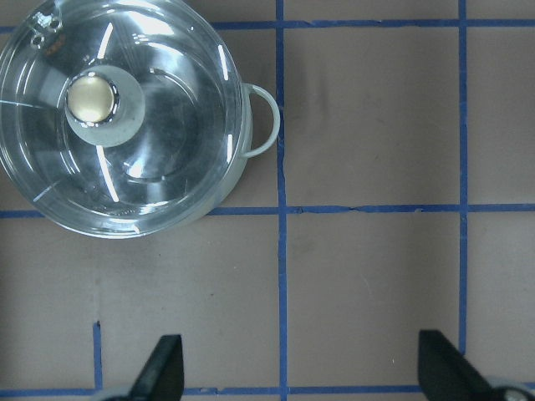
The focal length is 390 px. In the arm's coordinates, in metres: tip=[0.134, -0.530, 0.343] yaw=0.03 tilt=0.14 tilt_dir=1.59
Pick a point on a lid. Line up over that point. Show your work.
Lid: pixel (121, 93)
Where the gripper would land: (279, 253)
Gap right in the picture ≈ -0.130 m
Gap up in the picture ≈ 0.152 m
Picture right, in the arm's axes = (cos(yaw), sin(yaw)) = (cos(0.03), sin(0.03)) = (1.000, 0.030)
Picture up, in the arm's axes = (-sin(yaw), cos(yaw)) = (-0.030, 1.000)
Move = gap right × picture right + gap up × picture up = -0.130 × (1.000, 0.030) + 0.152 × (-0.030, 1.000) = (-0.135, 0.148) m
Target = tip + move = (0.134, -0.530) + (-0.135, 0.148) = (-0.001, -0.382) m
Length of the move = √((-0.135)² + 0.148²) = 0.200 m
Lined up to begin with (within 0.02 m)? 0.200 ≥ 0.02, so no
